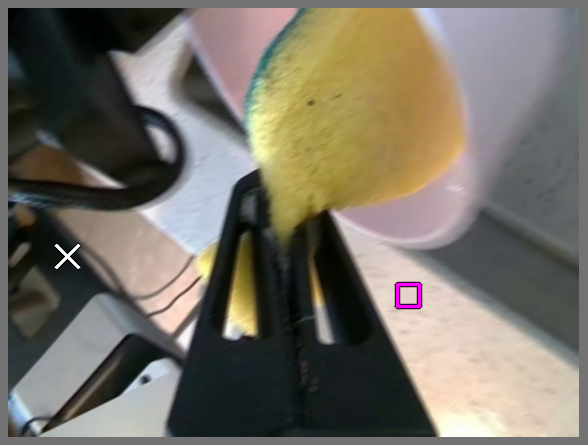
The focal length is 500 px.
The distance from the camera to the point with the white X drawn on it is 48.6 cm.
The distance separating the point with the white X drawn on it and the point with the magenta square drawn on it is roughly 33.7 cm.
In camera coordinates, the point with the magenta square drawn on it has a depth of 33.6 cm.
